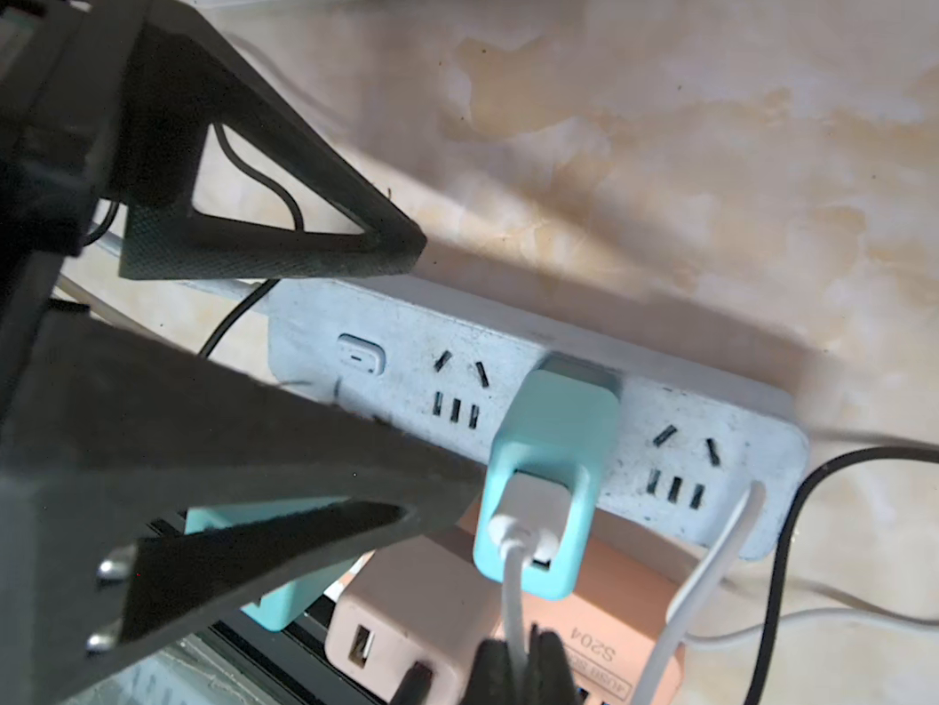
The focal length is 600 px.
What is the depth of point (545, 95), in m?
0.190
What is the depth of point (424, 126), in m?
0.206
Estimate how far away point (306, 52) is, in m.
0.214
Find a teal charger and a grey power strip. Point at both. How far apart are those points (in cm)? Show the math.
Teal charger: pixel (558, 433), depth ≈ 14.5 cm
Grey power strip: pixel (409, 351), depth ≈ 19.5 cm
Gap in the image plane ≈ 4.8 cm
Depth gap = 19.5 - 14.5 = 5.0 cm
Distance = sqrt(gap in the image plane^2 + depth gap^2) = sqrt(4.8^2 + 5.0^2) = 6.9 cm
